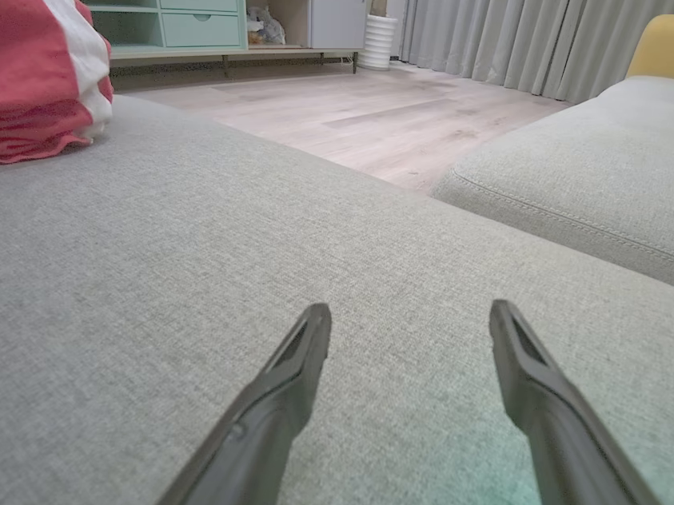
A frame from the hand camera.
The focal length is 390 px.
**Question:** From where this photo was taken, how far away is the surface at x=448, y=93?
**Answer:** 2.68 meters

**Question:** Camera distance of the surface at x=331, y=483?
**Answer:** 0.10 meters

**Question:** How far away from the viewer does the surface at x=652, y=60 sit?
**Answer:** 1.97 meters

**Question:** How far does the surface at x=612, y=223 lie from the point of view of this shot?
**Answer:** 0.36 meters

**Question:** Straight-line distance, the surface at x=253, y=101 to the surface at x=331, y=483?
**Answer:** 2.10 meters

**Question:** How far off is the surface at x=253, y=101 from whoever took this picture?
**Answer:** 2.01 meters

**Question:** Need the farther of the surface at x=47, y=469 and the surface at x=386, y=62 from the camera.
**Answer:** The surface at x=386, y=62

**Question:** Not the pixel distance, the real one: how far is the surface at x=612, y=223 from the surface at x=652, y=60?
**Answer:** 2.42 meters

